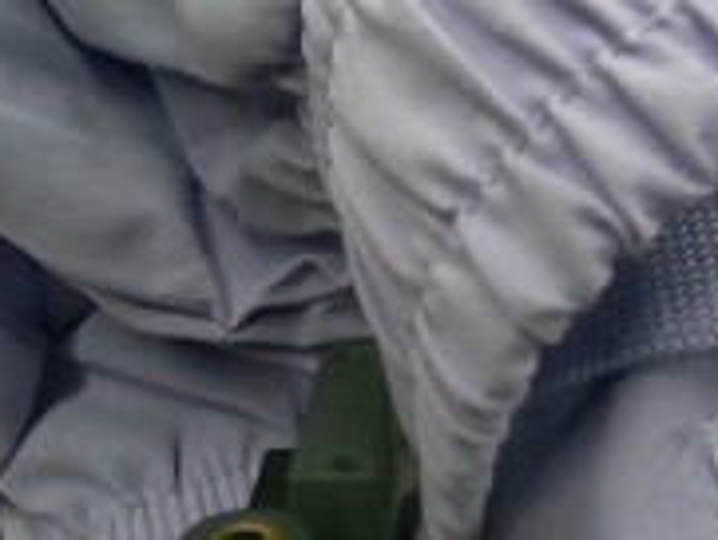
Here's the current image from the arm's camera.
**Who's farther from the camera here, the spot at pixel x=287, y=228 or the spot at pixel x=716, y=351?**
the spot at pixel x=287, y=228

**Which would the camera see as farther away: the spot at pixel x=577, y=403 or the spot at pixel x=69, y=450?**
the spot at pixel x=69, y=450

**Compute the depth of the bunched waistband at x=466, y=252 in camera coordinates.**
around 2.4 in

